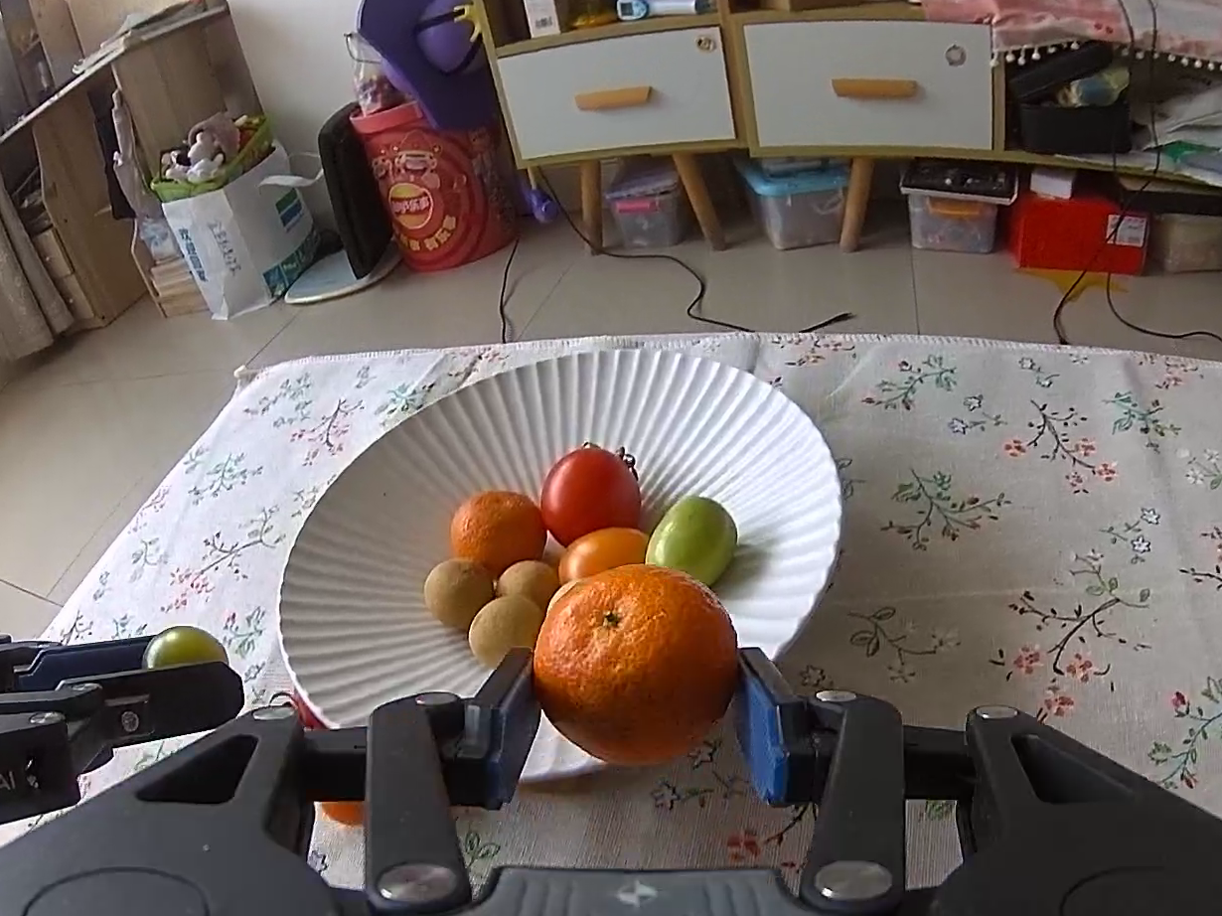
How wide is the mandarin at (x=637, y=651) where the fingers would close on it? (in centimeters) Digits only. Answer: 3.6
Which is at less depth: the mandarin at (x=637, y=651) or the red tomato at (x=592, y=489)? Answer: mandarin
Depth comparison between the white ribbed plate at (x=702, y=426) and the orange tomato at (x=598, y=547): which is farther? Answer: white ribbed plate
